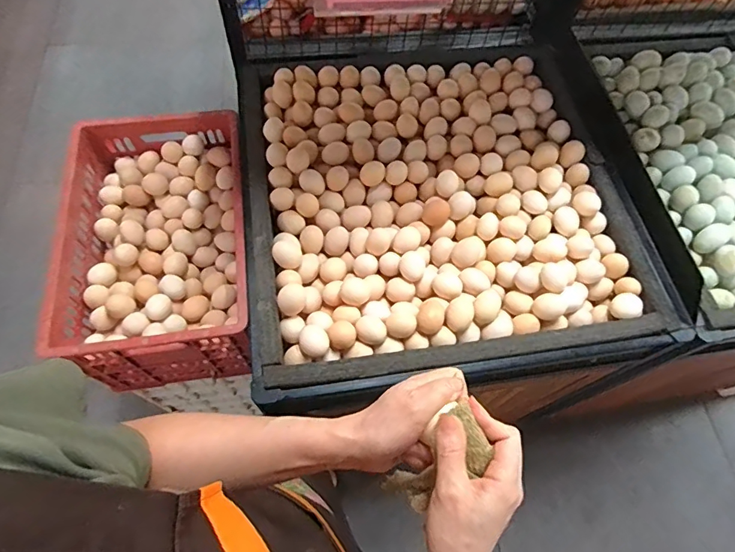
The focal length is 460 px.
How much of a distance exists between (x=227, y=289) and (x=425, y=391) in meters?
0.561

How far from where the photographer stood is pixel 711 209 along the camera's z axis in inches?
32.29

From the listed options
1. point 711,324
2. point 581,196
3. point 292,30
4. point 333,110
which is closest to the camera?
point 711,324

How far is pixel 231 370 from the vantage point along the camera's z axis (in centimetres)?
92.0

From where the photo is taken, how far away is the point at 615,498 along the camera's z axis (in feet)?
4.595

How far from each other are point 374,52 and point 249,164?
1.371ft

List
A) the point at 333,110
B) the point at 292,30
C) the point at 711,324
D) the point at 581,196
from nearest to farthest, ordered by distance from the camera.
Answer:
1. the point at 711,324
2. the point at 581,196
3. the point at 333,110
4. the point at 292,30

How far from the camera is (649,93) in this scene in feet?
3.169

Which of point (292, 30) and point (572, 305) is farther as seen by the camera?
point (292, 30)

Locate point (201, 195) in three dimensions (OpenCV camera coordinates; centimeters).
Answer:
(-33.9, -16.4, 94.0)

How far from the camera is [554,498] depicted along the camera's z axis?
1459 mm

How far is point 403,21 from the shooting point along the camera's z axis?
101.4 cm

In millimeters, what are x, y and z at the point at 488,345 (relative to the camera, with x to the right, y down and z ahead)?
(186, 106, 707)

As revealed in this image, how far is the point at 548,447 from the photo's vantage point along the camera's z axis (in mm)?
1508

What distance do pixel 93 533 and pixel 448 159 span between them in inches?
32.43

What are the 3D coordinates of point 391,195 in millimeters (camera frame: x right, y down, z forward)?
(45, -154, 878)

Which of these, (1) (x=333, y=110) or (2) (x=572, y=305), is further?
(1) (x=333, y=110)

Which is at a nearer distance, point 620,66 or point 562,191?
point 562,191

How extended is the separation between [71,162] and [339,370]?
2.115 ft

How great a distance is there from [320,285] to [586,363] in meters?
0.475

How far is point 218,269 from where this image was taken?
90.2 centimetres

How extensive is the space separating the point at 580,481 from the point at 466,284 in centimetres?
105.8

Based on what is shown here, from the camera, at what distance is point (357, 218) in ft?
2.775
